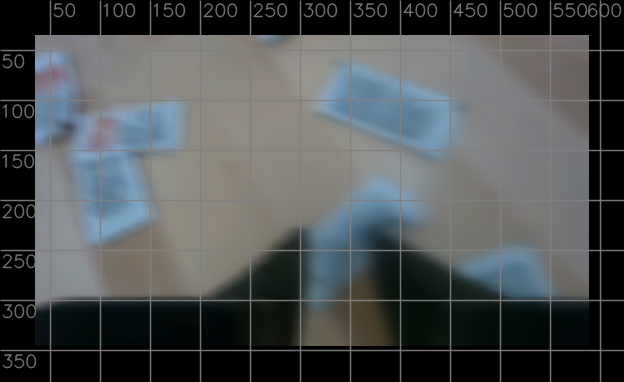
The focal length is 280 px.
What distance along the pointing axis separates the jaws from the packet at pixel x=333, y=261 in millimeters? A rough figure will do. about 7 mm
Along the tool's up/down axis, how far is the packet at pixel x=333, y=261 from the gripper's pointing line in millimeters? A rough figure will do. down 15 mm
